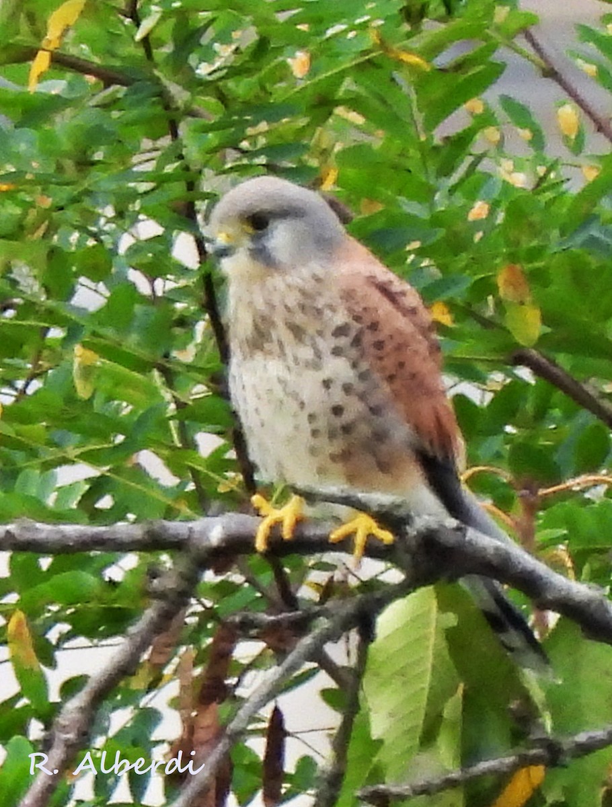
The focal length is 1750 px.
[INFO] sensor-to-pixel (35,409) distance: 1034 millimetres
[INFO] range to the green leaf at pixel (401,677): 963 millimetres
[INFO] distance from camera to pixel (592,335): 1027 millimetres
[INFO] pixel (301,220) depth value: 1060 millimetres
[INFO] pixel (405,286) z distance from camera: 1025 millimetres
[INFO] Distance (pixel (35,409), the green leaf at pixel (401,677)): 267 millimetres
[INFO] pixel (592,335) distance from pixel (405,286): 113 millimetres
